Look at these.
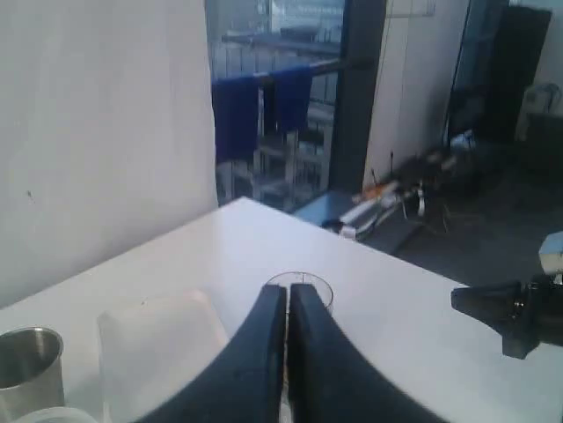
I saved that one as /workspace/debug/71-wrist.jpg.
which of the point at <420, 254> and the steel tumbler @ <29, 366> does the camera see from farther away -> point at <420, 254>
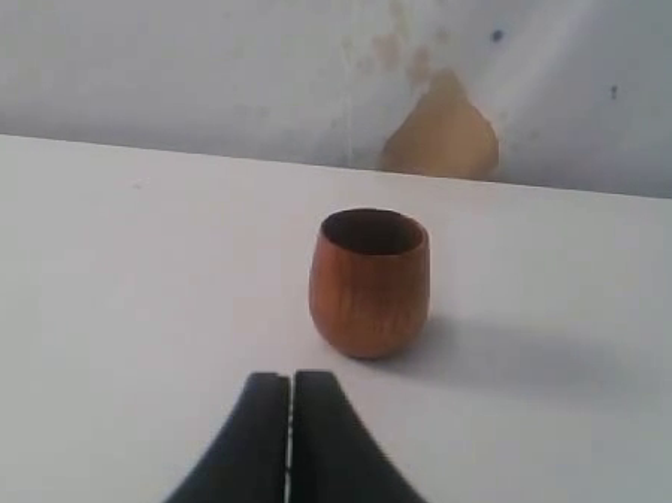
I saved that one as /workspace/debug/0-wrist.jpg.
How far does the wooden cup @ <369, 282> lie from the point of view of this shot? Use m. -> 0.43
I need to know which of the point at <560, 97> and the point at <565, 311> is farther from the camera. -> point at <560, 97>
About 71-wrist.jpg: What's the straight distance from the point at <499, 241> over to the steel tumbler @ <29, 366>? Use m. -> 2.53
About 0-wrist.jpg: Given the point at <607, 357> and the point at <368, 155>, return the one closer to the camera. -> point at <607, 357>
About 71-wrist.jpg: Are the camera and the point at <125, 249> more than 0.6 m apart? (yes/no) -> Yes.
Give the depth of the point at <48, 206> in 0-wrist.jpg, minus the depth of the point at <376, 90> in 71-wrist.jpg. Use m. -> -1.93
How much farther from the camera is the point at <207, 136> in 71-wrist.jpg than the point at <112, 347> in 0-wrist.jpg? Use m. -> 0.54
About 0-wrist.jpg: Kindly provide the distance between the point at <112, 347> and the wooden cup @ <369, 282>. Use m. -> 0.17
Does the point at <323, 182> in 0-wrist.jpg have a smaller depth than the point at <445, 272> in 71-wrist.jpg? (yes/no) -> Yes.
